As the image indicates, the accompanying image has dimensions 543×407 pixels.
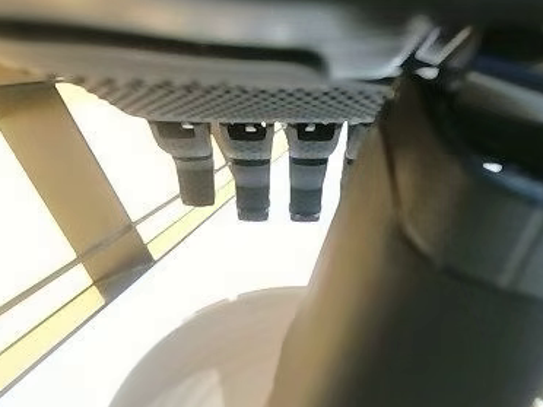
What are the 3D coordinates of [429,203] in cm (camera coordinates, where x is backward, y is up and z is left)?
(-4.9, 0.0, -1.8)

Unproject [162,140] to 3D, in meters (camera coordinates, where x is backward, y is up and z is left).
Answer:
(-0.125, 0.017, 0.029)

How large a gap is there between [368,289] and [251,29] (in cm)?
3.4

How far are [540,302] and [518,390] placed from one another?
0.61 inches

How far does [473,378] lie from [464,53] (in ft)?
0.131

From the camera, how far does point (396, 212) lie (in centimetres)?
5.2

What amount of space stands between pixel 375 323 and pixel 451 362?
11 mm

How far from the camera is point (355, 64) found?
5.7 centimetres

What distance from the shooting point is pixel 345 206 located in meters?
0.061

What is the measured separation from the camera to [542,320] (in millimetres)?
50

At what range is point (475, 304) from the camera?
50mm

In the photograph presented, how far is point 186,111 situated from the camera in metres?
0.087

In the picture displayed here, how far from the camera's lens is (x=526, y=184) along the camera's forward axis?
45 millimetres

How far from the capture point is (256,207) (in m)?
0.158

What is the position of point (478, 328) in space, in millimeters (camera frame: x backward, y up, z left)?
(-51, -15, -25)

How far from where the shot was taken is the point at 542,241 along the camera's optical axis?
46 millimetres

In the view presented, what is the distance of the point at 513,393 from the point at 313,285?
1.21 inches

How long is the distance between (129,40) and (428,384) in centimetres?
5.7
